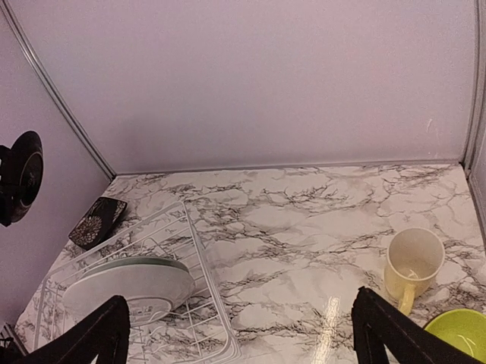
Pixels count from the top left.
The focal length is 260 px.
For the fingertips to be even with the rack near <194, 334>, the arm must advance 6.8 in.
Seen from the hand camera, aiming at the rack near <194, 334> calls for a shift down.
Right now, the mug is 13.1 in from the gripper tips.
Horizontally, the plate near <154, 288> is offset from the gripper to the left.
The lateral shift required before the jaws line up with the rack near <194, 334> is 2.8 in to the left.
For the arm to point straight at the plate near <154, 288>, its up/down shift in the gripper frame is 7.4 in down.
